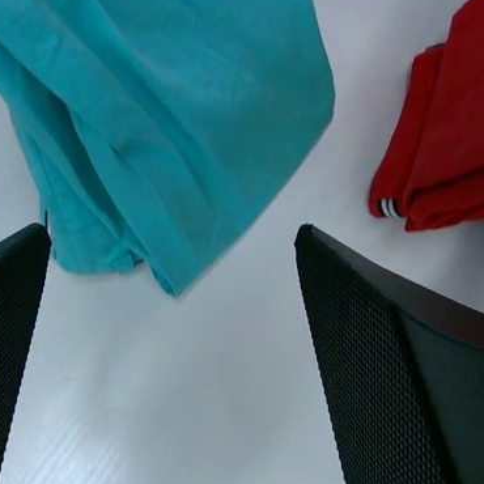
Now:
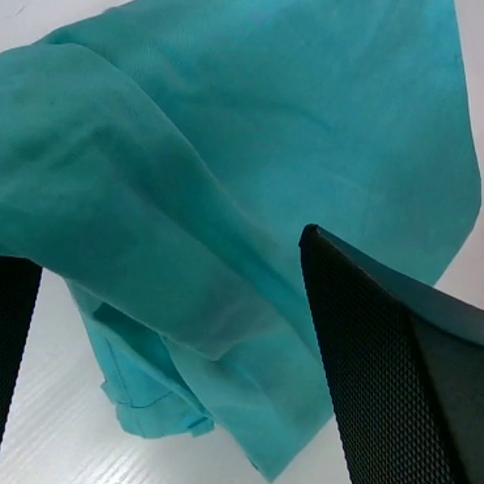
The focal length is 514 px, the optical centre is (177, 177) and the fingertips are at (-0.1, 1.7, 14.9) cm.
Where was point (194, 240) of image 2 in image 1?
[97, 57]
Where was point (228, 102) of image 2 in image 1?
out of view
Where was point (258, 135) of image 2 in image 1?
[141, 2]
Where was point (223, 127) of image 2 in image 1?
out of view
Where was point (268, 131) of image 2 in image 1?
[149, 1]
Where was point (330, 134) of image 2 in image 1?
[200, 14]
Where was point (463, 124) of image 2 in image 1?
[313, 28]
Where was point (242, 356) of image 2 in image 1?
[140, 162]
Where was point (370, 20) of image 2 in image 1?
out of view
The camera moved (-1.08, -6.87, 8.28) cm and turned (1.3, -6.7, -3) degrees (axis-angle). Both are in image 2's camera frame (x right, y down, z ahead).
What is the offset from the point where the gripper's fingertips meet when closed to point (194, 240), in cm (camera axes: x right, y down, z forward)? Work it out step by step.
Same point in image 1: (97, 57)
Lens distortion: small
Corrected for the turn = (97, 57) rotated by (-1.3, 6.7, 3) degrees = (164, 68)
Parallax in y = 68 - 240 = -172 px
Pixels from centre = 68 - 177 = -109 px
Depth = (focal length × move down - pixels from centre × move ahead) / parallax = (514 × (-6.87) - (-109) × 8.28) / (-172) = (-3531.18 - (-902.52)) / (-172) = -2628.66 / (-172) = 15.3 cm
Right of the camera = (x - centre x) × depth / focal length = (194 - 177) × 15.3 / 514 = 0.5 cm
Down from the camera = (y - centre y) × depth / focal length = (240 - 177) × 15.3 / 514 = 1.9 cm
From the fingertips = (right, down, depth) - fingertips = (0.5, 1.9, 15.3) - (-0.1, 1.7, 14.9) = (0.6, 0.2, 0.4) cm
Would the fingertips close on that exact spot? yes
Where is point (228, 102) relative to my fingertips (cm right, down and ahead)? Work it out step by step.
Same point in image 1: out of view, so can't triangulate
Depth ≈ 16.2 cm
Right of the camera = (x - centre x) × depth / focal length = (228 - 177) × 16.2 / 514 = 1.6 cm
Down from the camera = (y - centre y) × depth / focal length = (102 - 177) × 16.2 / 514 = -2.4 cm
From the fingertips = (right, down, depth) - fingertips = (1.6, -2.4, 16.2) - (-0.1, 1.7, 14.9) = (1.7, -4.1, 1.3) cm
Would the fingertips close on that exact spot? no
